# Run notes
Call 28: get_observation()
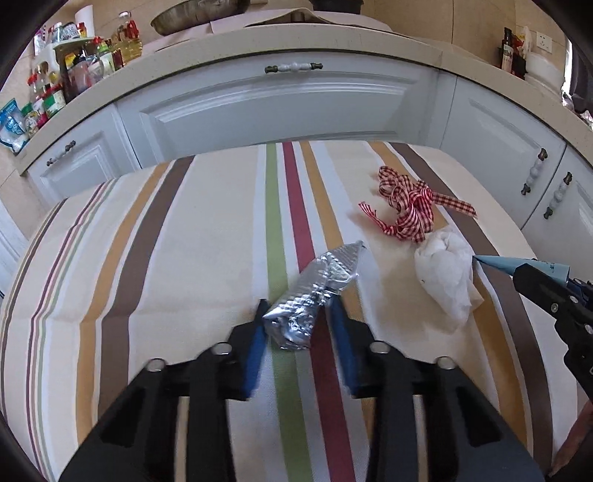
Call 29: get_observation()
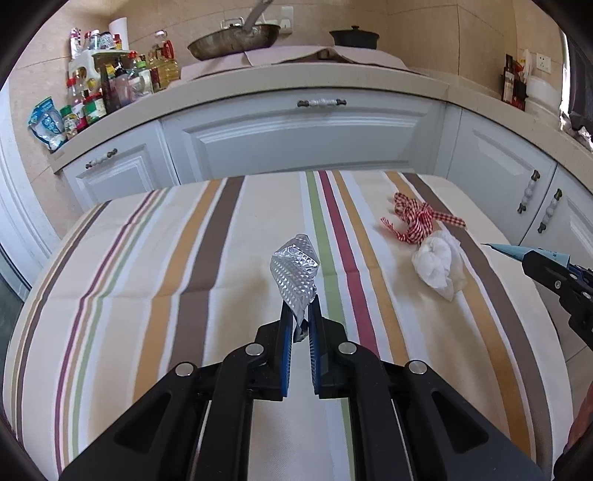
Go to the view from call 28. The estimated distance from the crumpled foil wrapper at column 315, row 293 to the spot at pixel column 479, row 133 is 59.3 cm.
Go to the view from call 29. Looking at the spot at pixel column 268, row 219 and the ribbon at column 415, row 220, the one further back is the spot at pixel column 268, row 219.
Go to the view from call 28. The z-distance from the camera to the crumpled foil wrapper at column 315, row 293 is 11.3 cm.
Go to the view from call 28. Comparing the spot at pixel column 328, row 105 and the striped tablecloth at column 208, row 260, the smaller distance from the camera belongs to the striped tablecloth at column 208, row 260.
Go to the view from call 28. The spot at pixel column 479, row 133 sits 37.4 cm from the camera.
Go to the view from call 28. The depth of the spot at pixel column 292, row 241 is 15.9 cm.
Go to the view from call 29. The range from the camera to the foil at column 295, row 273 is 12.6 cm.
